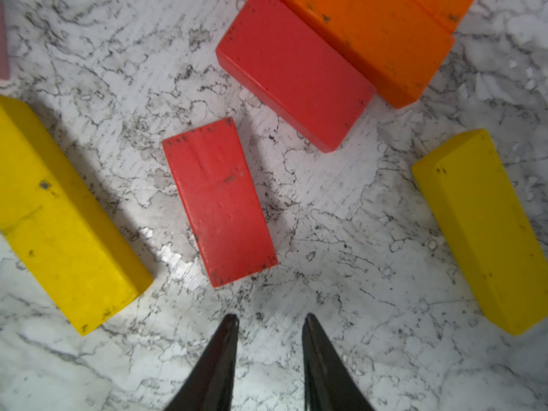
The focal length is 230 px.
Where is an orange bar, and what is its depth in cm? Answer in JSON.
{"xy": [387, 36], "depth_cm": 9.3}
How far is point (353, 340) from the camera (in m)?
0.120
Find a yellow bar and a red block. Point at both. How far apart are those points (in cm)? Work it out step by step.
Yellow bar: at (17, 176), depth ≈ 8.7 cm
Red block: at (271, 52), depth ≈ 9.0 cm
Difference in the image plane ≈ 10.6 cm
Depth difference = 9.0 - 8.7 = 0.3 cm
Straight-line distance = √(difference in the image plane² + depth difference²) = √(10.6² + 0.3²) = 10.6 cm
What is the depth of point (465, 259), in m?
0.112
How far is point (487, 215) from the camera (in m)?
0.102
